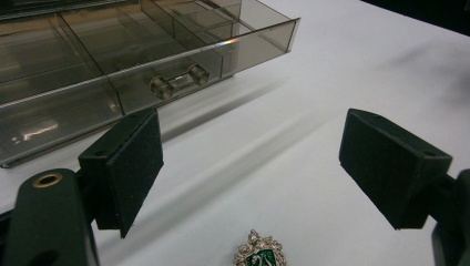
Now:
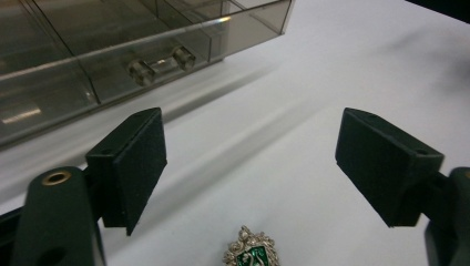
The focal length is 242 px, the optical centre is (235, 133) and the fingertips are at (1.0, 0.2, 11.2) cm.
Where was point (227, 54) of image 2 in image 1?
[237, 71]
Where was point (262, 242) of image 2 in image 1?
[270, 245]
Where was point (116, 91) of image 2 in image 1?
[138, 104]
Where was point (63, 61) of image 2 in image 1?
[96, 78]
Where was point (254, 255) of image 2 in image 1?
[263, 258]
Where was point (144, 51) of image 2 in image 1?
[163, 68]
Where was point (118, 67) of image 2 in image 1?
[140, 82]
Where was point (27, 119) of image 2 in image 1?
[60, 128]
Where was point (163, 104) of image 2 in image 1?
[178, 117]
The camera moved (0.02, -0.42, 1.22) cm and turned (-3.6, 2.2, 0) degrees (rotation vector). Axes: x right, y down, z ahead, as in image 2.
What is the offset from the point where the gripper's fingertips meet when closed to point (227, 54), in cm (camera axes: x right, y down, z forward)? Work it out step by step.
In image 1: (237, 71)
Lens distortion: small
Corrected for the turn = (237, 71) rotated by (3.6, -2.2, 0) degrees = (228, 54)
Parallax in x = 228 − 227 = 1 px, too small to triangulate
Depth by eye ≈ 16.9 cm
Right of the camera = (x − centre x) × depth ÷ focal length = (227 − 235) × 16.9 ÷ 242 = -0.6 cm
Down from the camera = (y − centre y) × depth ÷ focal length = (54 − 133) × 16.9 ÷ 242 = -5.5 cm
Offset = (right, down, depth) − fingertips = (-0.6, -5.5, 16.9) − (1.0, 0.2, 11.2) = (-1.6, -5.7, 5.7) cm
Between the fingers? no
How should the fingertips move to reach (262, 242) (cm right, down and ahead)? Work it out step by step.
In image 1: (270, 245)
Lens distortion: small
Corrected for the turn = (270, 245) rotated by (3.6, -2.2, 0) degrees = (260, 227)
Parallax in y = 227 − 242 = -15 px
Pixels from centre = 227 − 133 = 94 px
Depth = (focal length × move down − pixels from centre × move ahead) ÷ parallax = (242 × (-0.42) − 94 × 1.22) ÷ (-15) = (-101.64 − 114.68) ÷ (-15) = -216.32 ÷ (-15) = 14.4 cm
Right of the camera = (x − centre x) × depth ÷ focal length = (262 − 235) × 14.4 ÷ 242 = 1.6 cm
Down from the camera = (y − centre y) × depth ÷ focal length = (242 − 133) × 14.4 ÷ 242 = 6.5 cm
Offset = (right, down, depth) − fingertips = (1.6, 6.5, 14.4) − (1.0, 0.2, 11.2) = (0.6, 6.3, 3.2) cm
Between the fingers? no
